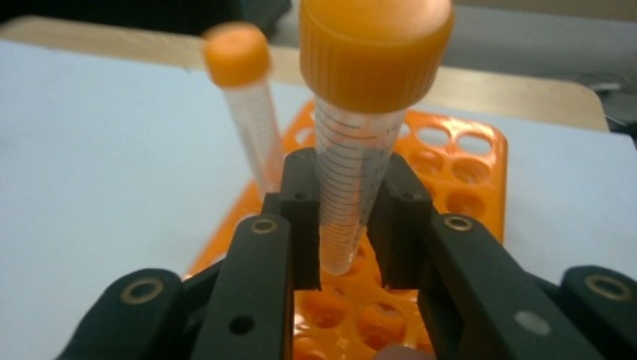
- Tell which is farther away: point <42, 191> or point <140, 123>. Return JSON.
- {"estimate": "point <140, 123>"}
- Tell which is farther away: point <442, 189> or point <96, 117>. Return JSON.
- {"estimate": "point <96, 117>"}
- Tell which is farther away: point <164, 56> or point <332, 330>. Return JSON.
- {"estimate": "point <164, 56>"}
- Check: point <50, 53> nearer than 0.3 m to camera? Return JSON.
- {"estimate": false}
- how far between point <42, 191> and point <96, 117>
(Unit: metres) Return JSON.
- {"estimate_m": 0.087}
